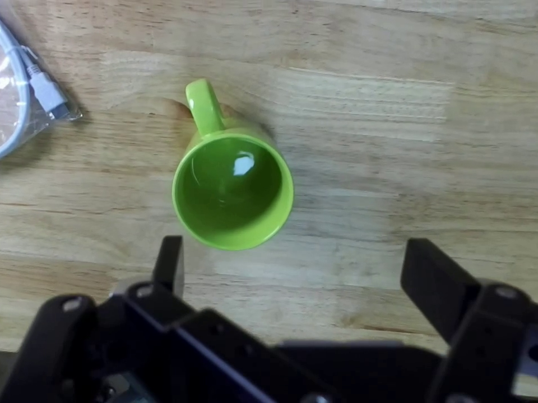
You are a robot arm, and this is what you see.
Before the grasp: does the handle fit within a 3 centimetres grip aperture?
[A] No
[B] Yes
B
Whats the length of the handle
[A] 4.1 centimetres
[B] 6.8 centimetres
A
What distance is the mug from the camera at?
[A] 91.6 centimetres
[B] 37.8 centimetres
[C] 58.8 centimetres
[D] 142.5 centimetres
B
